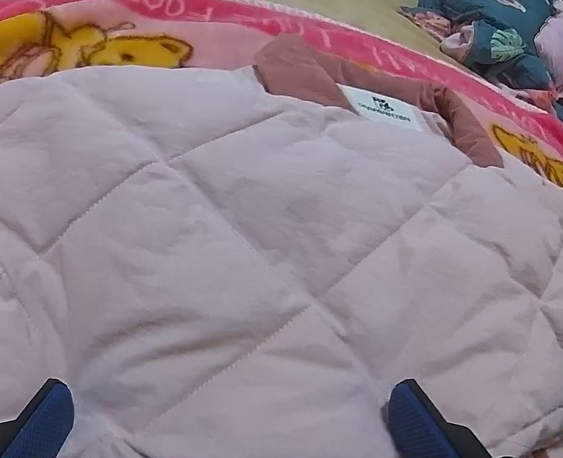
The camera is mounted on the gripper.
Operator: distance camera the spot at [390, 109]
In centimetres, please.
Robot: 33.4 centimetres
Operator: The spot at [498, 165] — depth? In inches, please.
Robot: 12.3 inches
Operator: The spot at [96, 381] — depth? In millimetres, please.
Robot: 97 millimetres
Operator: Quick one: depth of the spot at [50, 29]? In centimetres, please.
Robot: 29.7 centimetres
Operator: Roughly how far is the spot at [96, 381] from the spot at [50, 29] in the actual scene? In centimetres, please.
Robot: 35.9 centimetres
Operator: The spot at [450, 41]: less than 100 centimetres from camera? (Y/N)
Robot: Y
